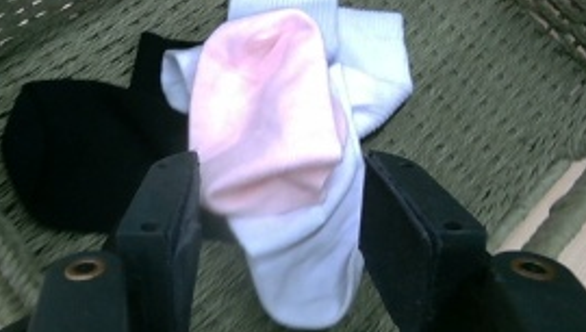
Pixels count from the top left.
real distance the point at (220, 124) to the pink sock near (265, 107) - 25 mm
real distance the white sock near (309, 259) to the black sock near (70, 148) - 135 mm
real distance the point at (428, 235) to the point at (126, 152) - 193 mm
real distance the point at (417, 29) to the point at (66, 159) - 248 mm
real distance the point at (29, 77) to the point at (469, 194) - 273 mm
